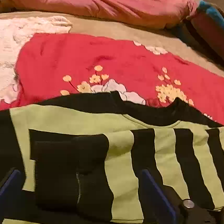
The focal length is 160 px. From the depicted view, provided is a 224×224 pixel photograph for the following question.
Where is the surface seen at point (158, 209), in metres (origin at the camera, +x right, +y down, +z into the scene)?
(0.031, 0.056, 0.080)

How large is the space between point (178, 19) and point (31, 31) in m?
0.676

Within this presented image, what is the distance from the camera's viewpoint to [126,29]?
0.606 meters

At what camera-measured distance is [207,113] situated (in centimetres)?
34.6

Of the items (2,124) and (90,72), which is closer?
(2,124)

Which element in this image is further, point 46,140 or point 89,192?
point 46,140

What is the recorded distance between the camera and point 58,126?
0.213 metres

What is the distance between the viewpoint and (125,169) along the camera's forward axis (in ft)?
0.670

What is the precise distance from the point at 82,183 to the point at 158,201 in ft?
0.322

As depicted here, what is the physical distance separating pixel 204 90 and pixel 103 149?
1.213 ft

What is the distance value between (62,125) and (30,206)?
0.117m

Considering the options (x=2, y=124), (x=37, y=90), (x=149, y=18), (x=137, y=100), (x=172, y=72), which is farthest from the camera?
(x=149, y=18)

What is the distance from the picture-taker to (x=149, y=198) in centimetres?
9.4

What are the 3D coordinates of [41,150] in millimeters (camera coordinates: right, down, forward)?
(-75, 42, 158)

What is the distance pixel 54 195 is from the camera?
0.137 meters

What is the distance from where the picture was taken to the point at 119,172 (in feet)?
0.653

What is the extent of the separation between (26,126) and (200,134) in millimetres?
297

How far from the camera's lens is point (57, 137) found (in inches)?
8.02

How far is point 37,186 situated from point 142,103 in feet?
0.755

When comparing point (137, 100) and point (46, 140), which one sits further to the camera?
point (137, 100)

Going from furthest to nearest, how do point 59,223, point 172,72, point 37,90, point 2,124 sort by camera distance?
point 172,72 > point 37,90 > point 2,124 > point 59,223

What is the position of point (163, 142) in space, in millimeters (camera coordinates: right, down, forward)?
(83, 46, 243)

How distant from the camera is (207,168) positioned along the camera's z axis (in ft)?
0.780
